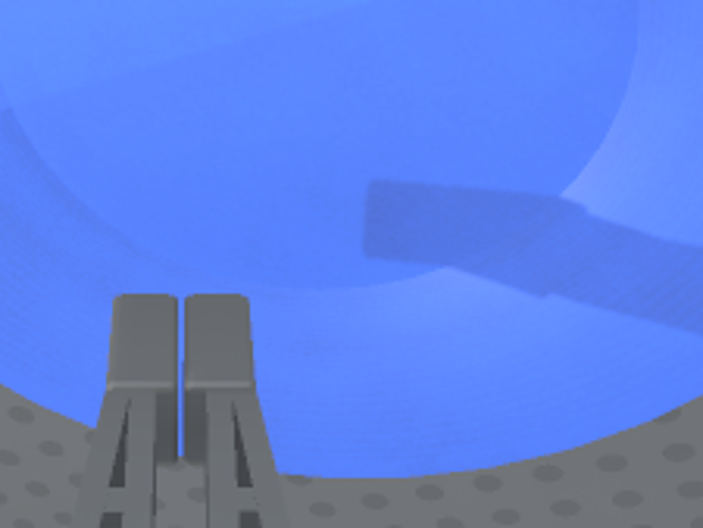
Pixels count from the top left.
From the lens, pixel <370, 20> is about 12.2 centimetres away.
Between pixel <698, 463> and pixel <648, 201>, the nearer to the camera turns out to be pixel <648, 201>.
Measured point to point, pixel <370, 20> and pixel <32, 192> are 5.6 centimetres apart.
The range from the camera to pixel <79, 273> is 14.7 centimetres.
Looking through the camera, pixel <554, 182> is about 13.8 centimetres away.
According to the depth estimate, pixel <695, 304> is 14.1 centimetres from the camera.
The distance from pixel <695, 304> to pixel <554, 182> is 2.4 centimetres.
